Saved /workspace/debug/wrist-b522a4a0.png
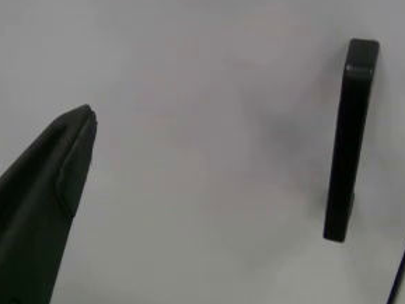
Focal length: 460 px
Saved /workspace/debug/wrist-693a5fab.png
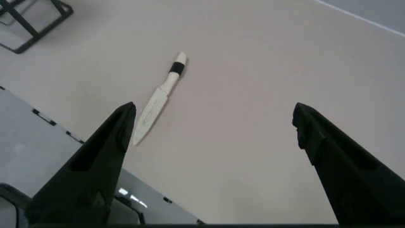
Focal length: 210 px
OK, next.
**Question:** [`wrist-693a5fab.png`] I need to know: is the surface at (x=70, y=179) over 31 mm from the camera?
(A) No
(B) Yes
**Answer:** B

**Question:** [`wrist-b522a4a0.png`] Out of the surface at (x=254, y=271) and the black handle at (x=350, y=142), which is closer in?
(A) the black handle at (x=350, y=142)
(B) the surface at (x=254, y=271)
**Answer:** A

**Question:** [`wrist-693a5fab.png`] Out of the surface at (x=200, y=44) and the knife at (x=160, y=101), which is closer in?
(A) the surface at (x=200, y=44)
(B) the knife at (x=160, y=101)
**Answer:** B

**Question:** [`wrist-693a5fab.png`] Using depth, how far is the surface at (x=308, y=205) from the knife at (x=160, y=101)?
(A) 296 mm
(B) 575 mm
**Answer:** A

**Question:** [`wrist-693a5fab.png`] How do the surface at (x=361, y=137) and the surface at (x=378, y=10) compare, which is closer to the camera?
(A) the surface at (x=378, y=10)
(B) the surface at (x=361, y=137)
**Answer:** B

